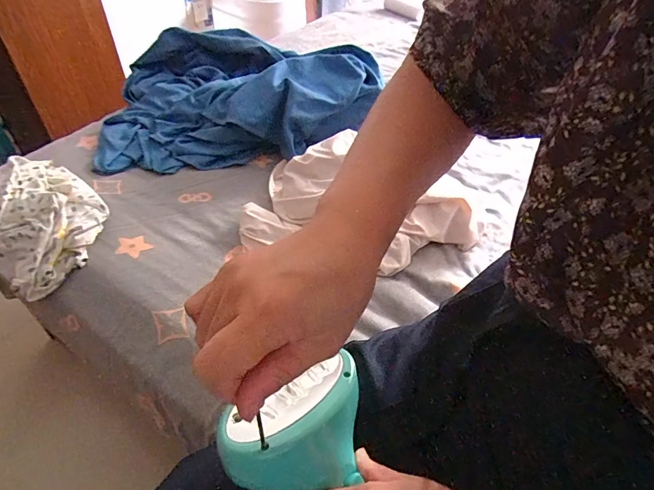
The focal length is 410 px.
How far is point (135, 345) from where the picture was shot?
509 millimetres

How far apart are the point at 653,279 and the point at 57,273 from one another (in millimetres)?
634

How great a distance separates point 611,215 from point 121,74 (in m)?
1.657

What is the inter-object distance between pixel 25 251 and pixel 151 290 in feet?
0.630

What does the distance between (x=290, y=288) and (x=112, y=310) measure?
42.8cm

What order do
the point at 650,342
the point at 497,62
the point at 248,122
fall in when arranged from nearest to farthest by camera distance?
the point at 650,342 → the point at 497,62 → the point at 248,122

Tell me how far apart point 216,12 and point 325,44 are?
1227 mm

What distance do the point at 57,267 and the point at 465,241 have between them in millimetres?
599

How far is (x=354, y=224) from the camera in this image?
238 millimetres

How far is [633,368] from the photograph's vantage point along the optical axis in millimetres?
185

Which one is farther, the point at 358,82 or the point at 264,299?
the point at 358,82

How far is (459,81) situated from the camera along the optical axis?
0.280m

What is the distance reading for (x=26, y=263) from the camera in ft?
1.777

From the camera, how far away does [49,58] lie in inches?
47.78

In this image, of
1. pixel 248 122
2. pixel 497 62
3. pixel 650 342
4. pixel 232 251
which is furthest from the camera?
pixel 248 122

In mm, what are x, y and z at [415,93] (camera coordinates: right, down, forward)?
(63, -110, 300)

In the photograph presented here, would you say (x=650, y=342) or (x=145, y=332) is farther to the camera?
(x=145, y=332)

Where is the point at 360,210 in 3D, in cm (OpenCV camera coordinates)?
(2.0, -2.1, 25.1)

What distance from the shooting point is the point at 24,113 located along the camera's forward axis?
133.3cm

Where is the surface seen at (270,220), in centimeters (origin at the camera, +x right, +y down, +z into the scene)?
(-8.7, -3.7, 61.1)

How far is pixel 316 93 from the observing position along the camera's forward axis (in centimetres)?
72.5

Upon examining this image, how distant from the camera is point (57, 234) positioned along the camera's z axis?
559 mm

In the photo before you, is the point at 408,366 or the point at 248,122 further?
the point at 248,122
